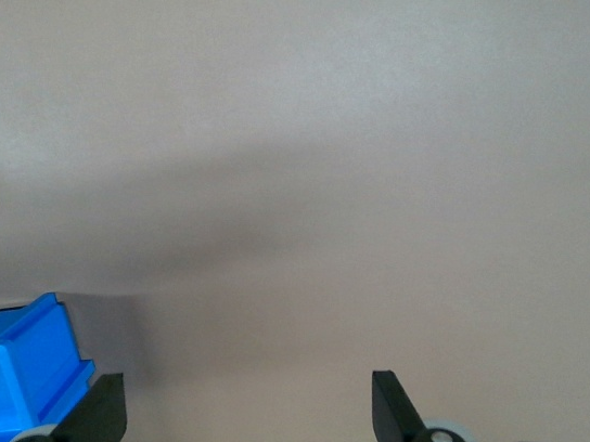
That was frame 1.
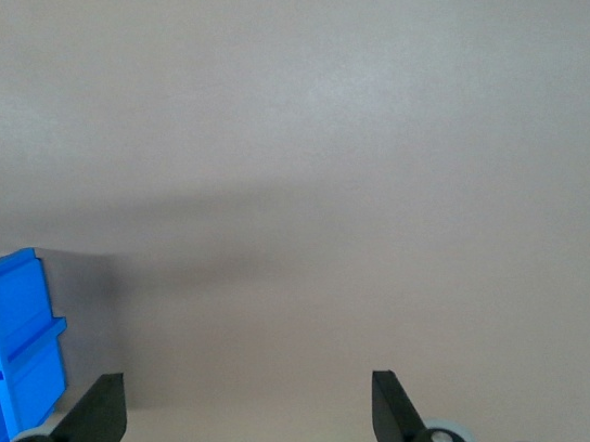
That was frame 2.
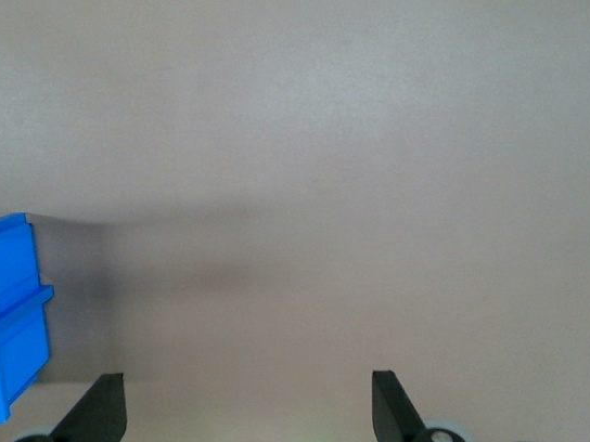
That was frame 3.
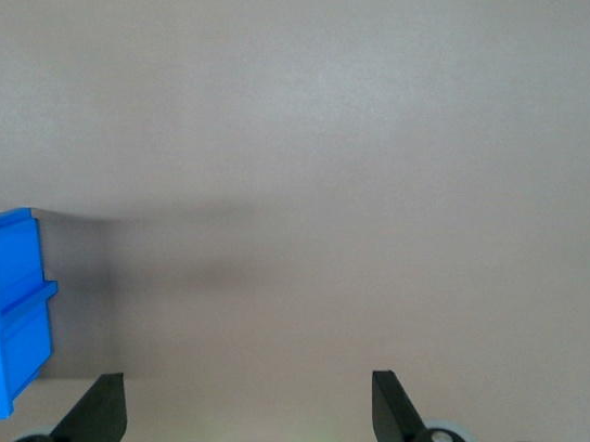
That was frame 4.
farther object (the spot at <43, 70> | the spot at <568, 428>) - The spot at <568, 428>.
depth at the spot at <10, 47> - 56.4cm.
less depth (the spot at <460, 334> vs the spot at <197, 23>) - The spot at <197, 23>.
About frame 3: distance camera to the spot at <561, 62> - 60.5cm.
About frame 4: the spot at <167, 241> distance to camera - 62.8cm.
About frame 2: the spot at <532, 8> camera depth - 56.0cm.
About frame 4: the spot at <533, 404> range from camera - 71.3cm.
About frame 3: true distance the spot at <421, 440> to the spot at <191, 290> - 57.3cm.
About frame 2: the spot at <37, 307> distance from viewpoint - 59.4cm.
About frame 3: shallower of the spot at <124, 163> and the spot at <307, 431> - The spot at <124, 163>.
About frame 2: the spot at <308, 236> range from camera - 61.8cm.
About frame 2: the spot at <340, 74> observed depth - 57.3cm.
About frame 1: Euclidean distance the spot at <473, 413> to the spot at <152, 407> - 49.4cm.
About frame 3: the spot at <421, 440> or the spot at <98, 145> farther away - The spot at <98, 145>.
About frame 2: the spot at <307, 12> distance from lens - 55.6cm.
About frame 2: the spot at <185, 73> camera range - 56.9cm.
